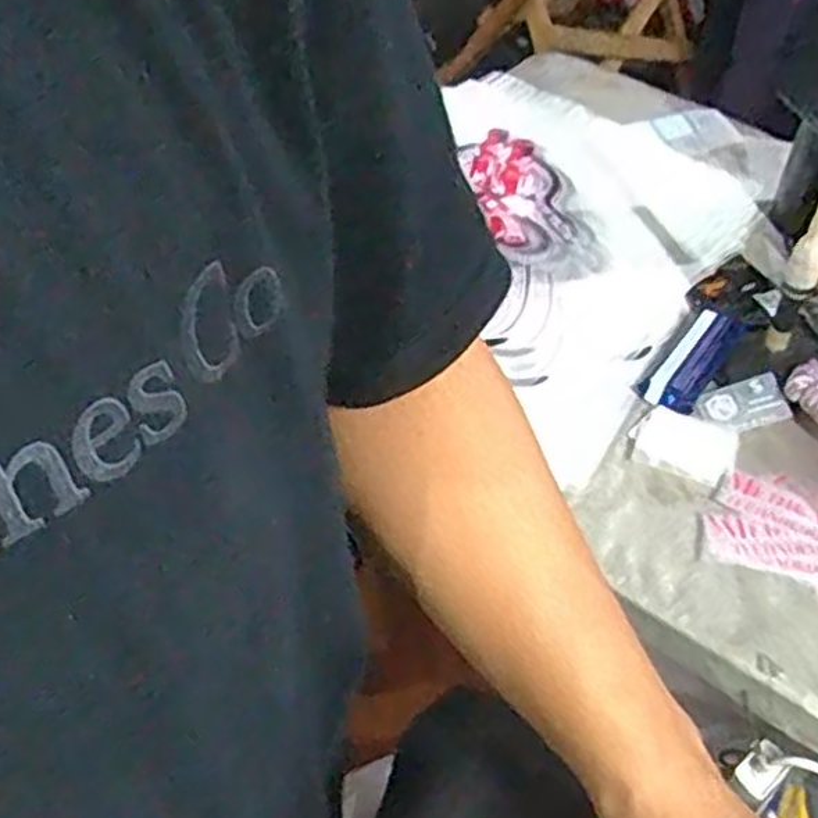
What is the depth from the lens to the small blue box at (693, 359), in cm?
73.0
